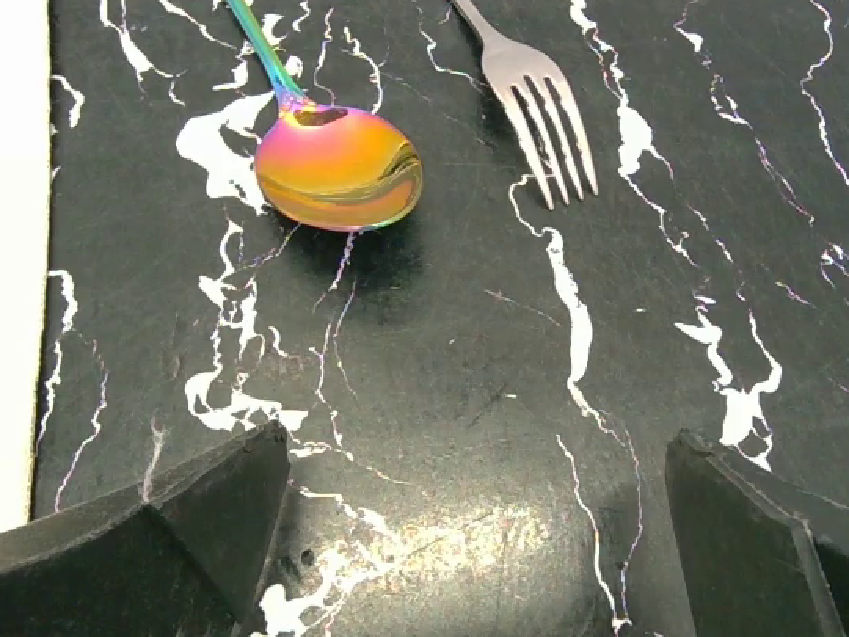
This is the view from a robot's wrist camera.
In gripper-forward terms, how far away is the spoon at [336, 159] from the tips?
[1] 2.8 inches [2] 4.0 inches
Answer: [1]
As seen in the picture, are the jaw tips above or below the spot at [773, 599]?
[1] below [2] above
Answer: [2]
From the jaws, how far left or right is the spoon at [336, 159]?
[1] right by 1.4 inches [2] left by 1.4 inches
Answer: [2]
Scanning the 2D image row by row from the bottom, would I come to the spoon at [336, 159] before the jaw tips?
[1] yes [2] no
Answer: [2]
